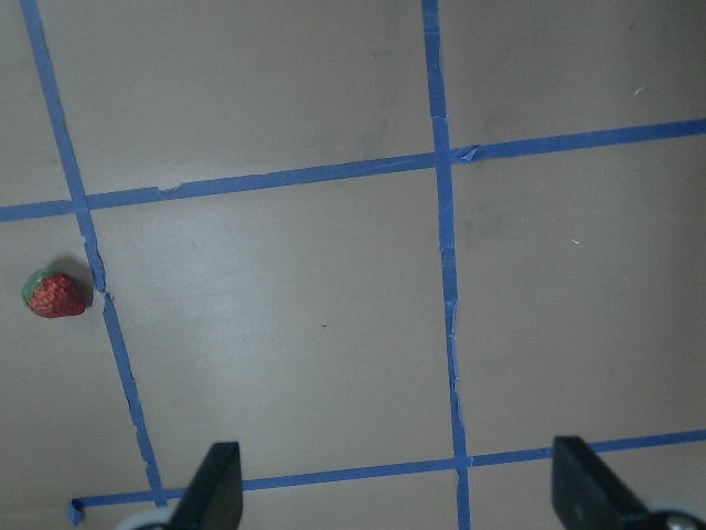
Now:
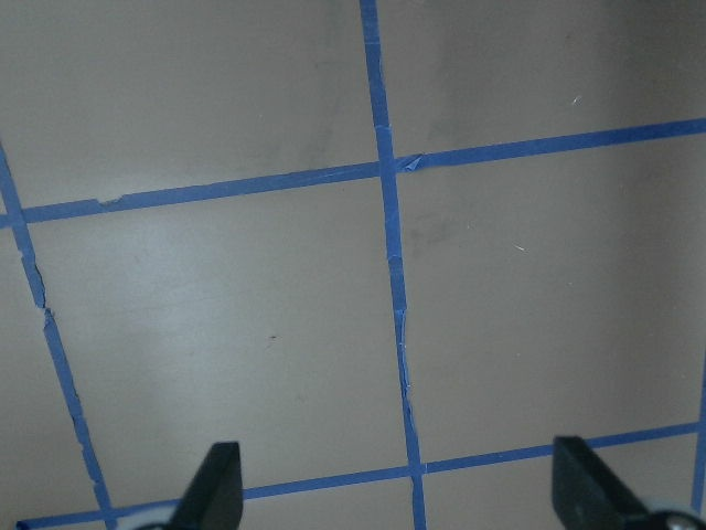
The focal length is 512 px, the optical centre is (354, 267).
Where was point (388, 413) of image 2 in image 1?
[436, 405]
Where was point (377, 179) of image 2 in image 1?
[432, 170]
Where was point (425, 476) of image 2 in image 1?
[470, 469]
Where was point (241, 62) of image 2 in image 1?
[301, 52]
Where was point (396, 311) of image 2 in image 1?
[447, 303]
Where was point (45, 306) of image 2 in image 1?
[105, 290]
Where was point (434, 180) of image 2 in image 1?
[489, 171]
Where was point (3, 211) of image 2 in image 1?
[68, 197]
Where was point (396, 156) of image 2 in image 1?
[452, 147]
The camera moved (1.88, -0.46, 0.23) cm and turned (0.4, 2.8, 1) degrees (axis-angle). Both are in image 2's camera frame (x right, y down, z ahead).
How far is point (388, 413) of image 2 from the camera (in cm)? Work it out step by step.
Same point in image 1: (436, 405)
Lens distortion: small
Corrected for the turn = (436, 405) rotated by (-0.4, -2.8, -1) degrees = (413, 407)
Shift in x = 413 - 388 = 25 px
Pixels from centre = 413 - 354 = 59 px
Depth = (focal length * move right - pixels from centre * move ahead) / shift = (512 * 1.88 - 59 * 0.23) / 25 = (962.56 - 13.57) / 25 = 948.99 / 25 = 38.0 cm
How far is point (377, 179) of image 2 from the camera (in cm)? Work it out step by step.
Same point in image 1: (432, 170)
Lens distortion: small
Corrected for the turn = (432, 170) rotated by (-0.4, -2.8, -1) degrees = (405, 173)
Shift in x = 405 - 377 = 28 px
Pixels from centre = 405 - 354 = 51 px
Depth = (focal length * move right - pixels from centre * move ahead) / shift = (512 * 1.88 - 51 * 0.23) / 28 = (962.56 - 11.73) / 28 = 950.83 / 28 = 34.0 cm
